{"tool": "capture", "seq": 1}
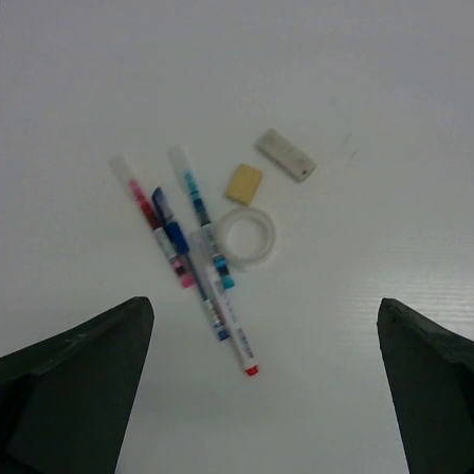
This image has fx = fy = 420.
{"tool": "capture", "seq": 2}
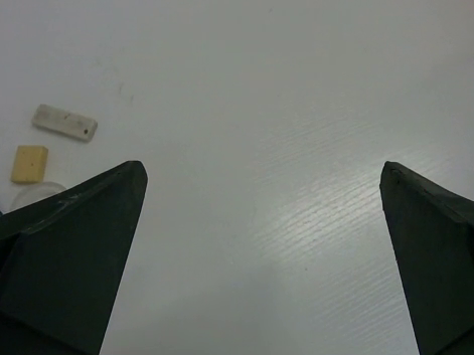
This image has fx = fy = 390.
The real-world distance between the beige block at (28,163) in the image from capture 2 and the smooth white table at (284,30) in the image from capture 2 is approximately 0.28 m.
